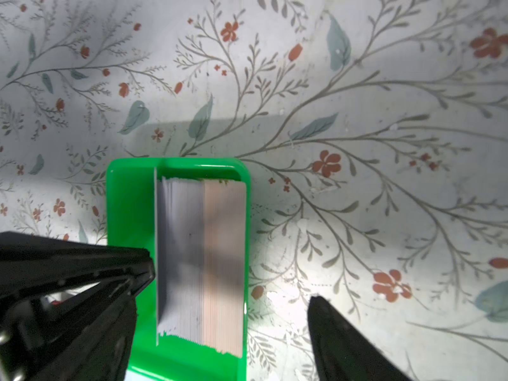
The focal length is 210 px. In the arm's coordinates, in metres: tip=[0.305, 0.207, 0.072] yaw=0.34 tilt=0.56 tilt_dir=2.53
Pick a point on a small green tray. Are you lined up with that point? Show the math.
Small green tray: pixel (179, 360)
Going straight down, the gripper lands at: (231, 291)
Offset right in the image ≈ -0.041 m
Offset up in the image ≈ -0.060 m
Image right, in the arm's axes = (cos(yaw), sin(yaw)) = (cos(0.34), sin(0.34)) = (0.943, 0.333)
Image up, in the arm's axes = (-sin(yaw), cos(yaw)) = (-0.333, 0.943)
Move = offset right × image right + offset up × image up = -0.041 × (0.943, 0.333) + (-0.060) × (-0.333, 0.943) = (-0.019, -0.070) m
Goal = tip + move = (0.305, 0.207) + (-0.019, -0.070) = (0.286, 0.137) m
Distance to move = √((-0.019)² + (-0.070)²) = 0.073 m
Lined up (within 0.02 m)? 0.073 ≥ 0.02, so no
